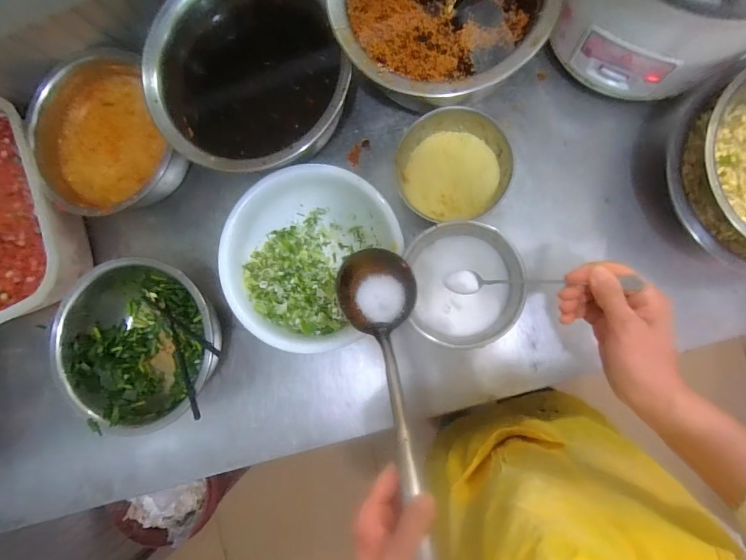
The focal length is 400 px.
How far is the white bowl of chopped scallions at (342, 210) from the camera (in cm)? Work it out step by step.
Endpoints: (311, 163), (311, 354)
Physical size ≈ 26.9 cm
Size in the image = 354 - 163 = 191 px
Depth = focal length · physical size / size in the image = 400 · 26.9 / 191 = 56.3 cm
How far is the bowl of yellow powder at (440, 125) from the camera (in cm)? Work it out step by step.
Endpoints: (394, 164), (514, 164)
Physical size ≈ 16.1 cm
Size in the image = 514 - 394 = 120 px
Depth = focal length · physical size / size in the image = 400 · 16.1 / 120 = 53.7 cm
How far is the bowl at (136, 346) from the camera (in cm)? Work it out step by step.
Endpoints: (137, 257), (137, 434)
Physical size ≈ 25.7 cm
Size in the image = 434 - 257 = 177 px
Depth = focal length · physical size / size in the image = 400 · 25.7 / 177 = 58.1 cm
